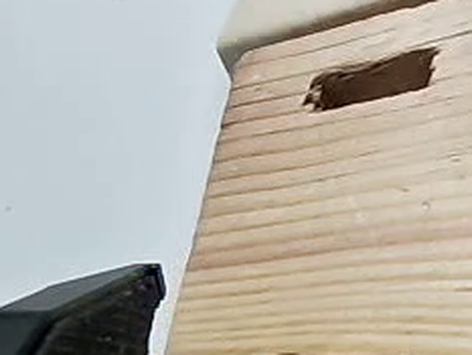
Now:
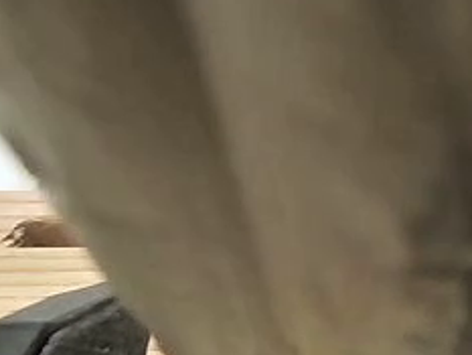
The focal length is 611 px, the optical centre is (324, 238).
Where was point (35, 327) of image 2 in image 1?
on the gripper
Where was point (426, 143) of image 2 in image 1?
out of view
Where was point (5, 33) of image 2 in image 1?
out of view
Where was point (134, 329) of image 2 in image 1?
on the gripper
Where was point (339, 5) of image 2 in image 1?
out of view
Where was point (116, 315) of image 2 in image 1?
on the gripper
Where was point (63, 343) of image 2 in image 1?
on the gripper
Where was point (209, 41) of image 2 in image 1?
out of view
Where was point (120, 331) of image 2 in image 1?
on the gripper
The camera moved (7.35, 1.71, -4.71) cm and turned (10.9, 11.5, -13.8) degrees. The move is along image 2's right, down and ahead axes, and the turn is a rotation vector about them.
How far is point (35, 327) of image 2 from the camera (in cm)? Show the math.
Same point in image 1: it moves with the camera, so can't triangulate
Depth by eye ≈ 7.0 cm
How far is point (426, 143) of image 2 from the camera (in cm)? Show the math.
Same point in image 1: out of view, so can't triangulate
Depth by eye ≈ 4.0 cm
